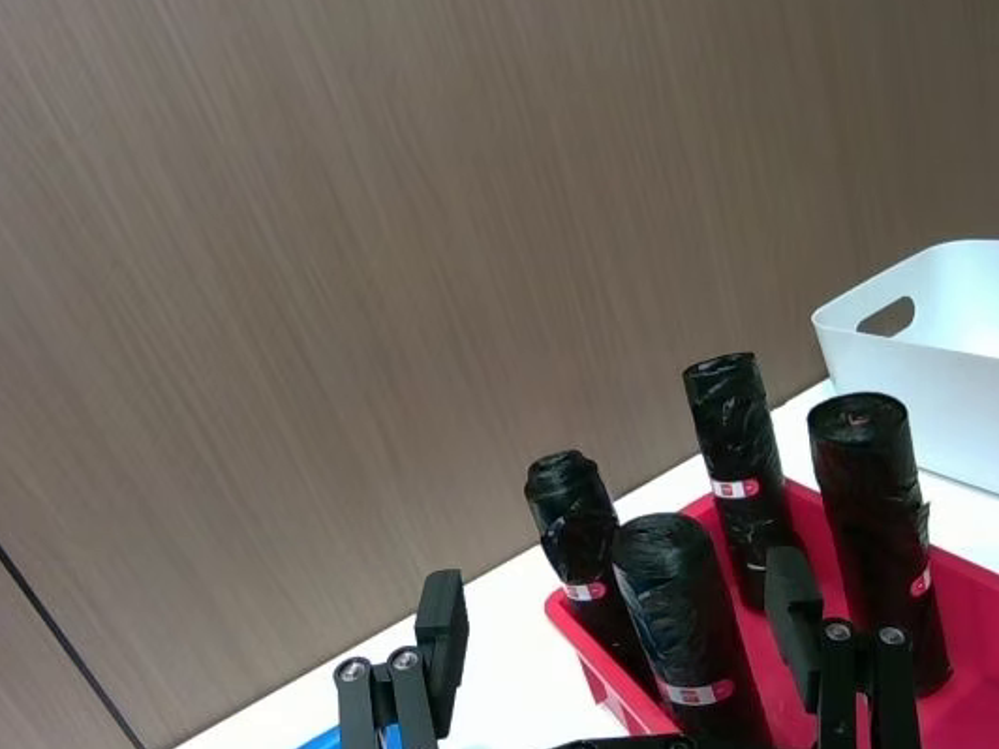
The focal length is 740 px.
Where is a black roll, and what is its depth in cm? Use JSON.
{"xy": [864, 455], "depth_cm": 33.2}
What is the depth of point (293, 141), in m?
0.490
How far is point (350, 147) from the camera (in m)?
0.506
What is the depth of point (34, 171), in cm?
43.1
